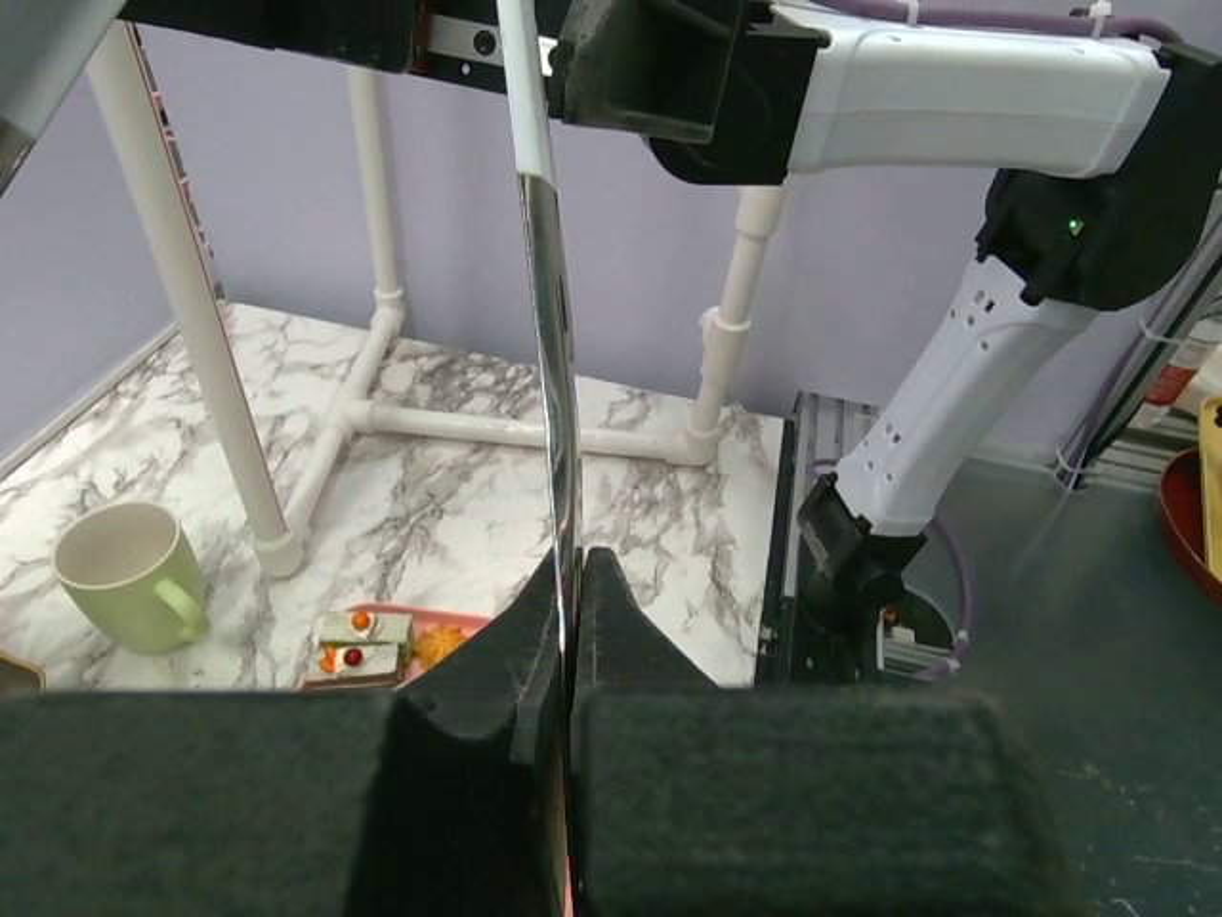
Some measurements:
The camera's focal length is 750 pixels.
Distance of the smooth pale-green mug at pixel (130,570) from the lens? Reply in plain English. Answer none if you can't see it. The range from the camera to the smooth pale-green mug at pixel (130,570) is 21.9 inches.
